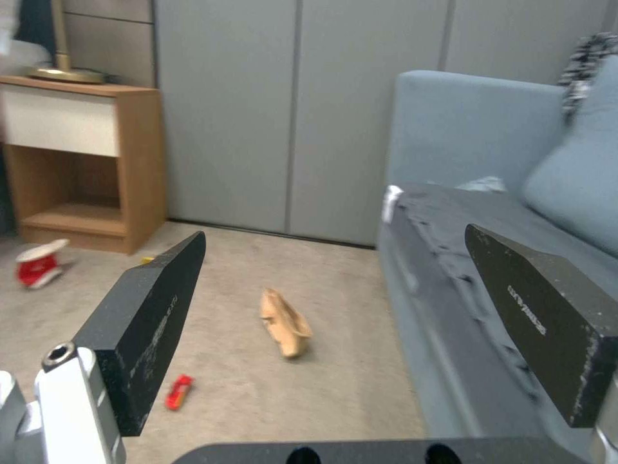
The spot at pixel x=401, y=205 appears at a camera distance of 789 mm.
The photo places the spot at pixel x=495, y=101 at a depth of 1027 mm.
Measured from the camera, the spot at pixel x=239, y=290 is 981 mm away.
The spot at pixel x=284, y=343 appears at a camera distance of 800 mm.
